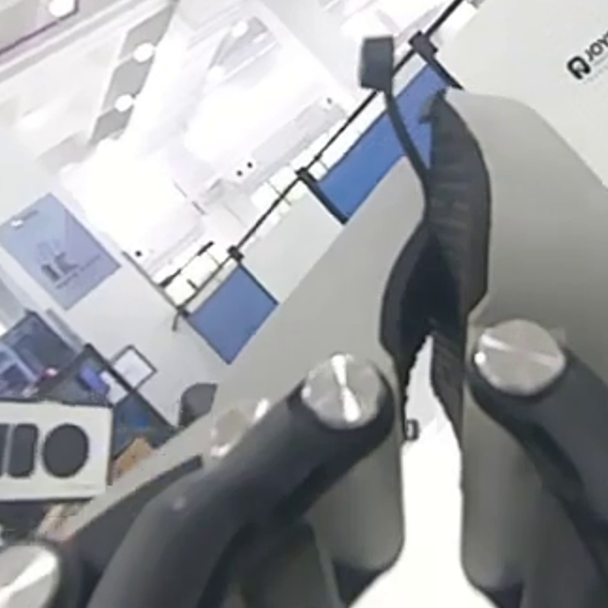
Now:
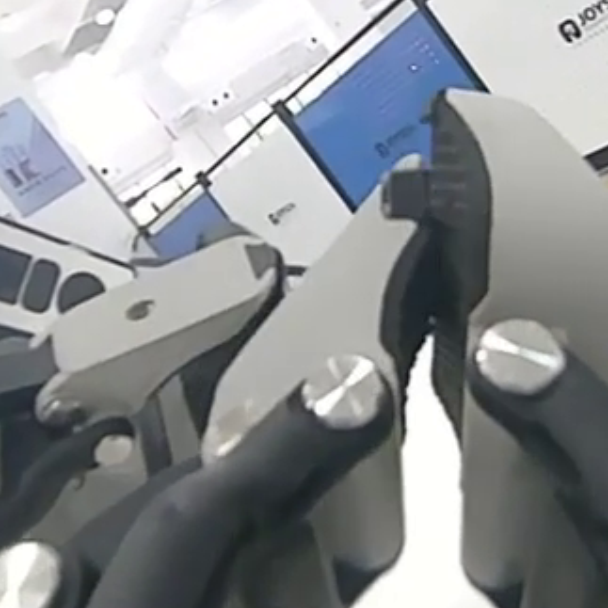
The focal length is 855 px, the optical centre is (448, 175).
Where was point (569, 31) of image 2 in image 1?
[578, 68]
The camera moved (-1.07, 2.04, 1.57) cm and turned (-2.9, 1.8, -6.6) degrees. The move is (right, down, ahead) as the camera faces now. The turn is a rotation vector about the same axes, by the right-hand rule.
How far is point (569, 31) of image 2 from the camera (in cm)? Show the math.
Same point in image 1: (578, 68)
Lens distortion: small
With the camera's turn undone = (578, 68) rotated by (2.9, -1.8, 6.6) degrees = (565, 39)
Shift in y = 39 − 31 = 8 px, too small to triangulate
Estimated depth ≈ 291.6 cm
